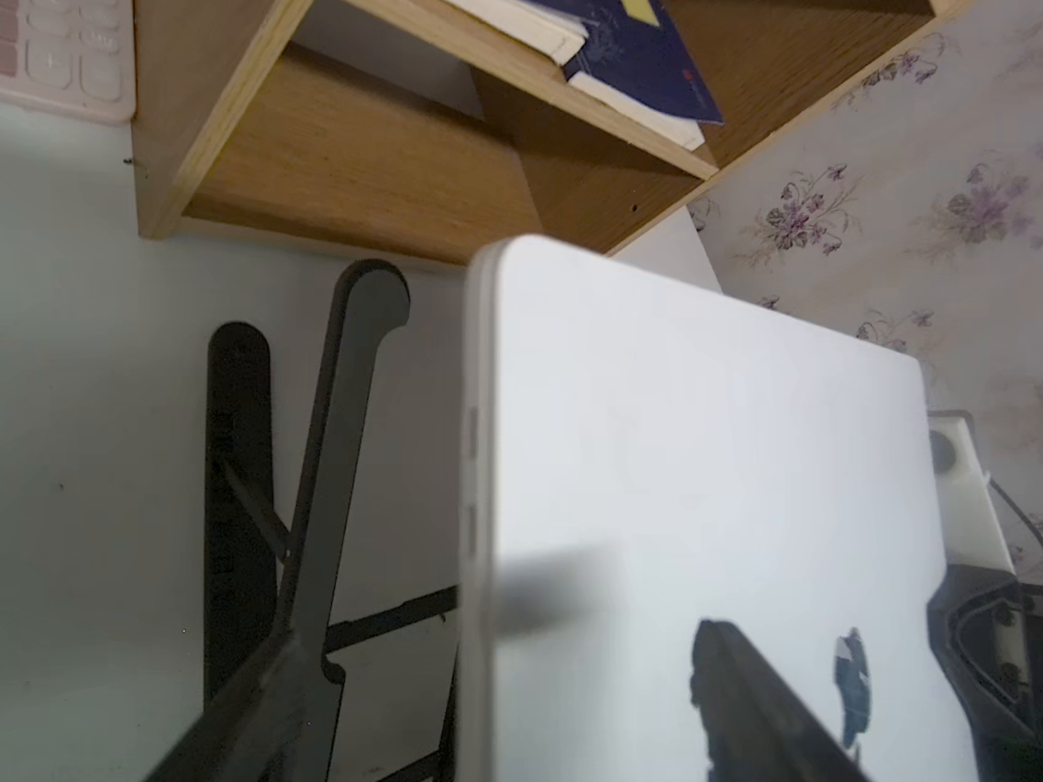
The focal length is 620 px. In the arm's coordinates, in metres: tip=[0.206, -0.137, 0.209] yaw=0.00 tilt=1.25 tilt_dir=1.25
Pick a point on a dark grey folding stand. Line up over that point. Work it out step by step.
Dark grey folding stand: pixel (238, 446)
Spot straight below the gripper: (95, 739)
Error right in the image ≈ 0.019 m
Error up in the image ≈ 0.108 m
Image right, in the arm's axes = (cos(yaw), sin(yaw)) = (cos(0.00), sin(0.00)) = (1.000, 0.000)
Image up, in the arm's axes = (-sin(yaw), cos(yaw)) = (0.000, 1.000)
Move = error right * image right + error up * image up = 0.019 * (1.000, 0.000) + 0.108 * (0.000, 1.000) = (0.019, 0.108) m
New position = tip + move = (0.206, -0.137) + (0.019, 0.108) = (0.225, -0.029) m
Length of the move = sqrt(0.019^2 + 0.108^2) = 0.110 m
Lined up already (within 0.02 m)? 0.110 >= 0.02, so no
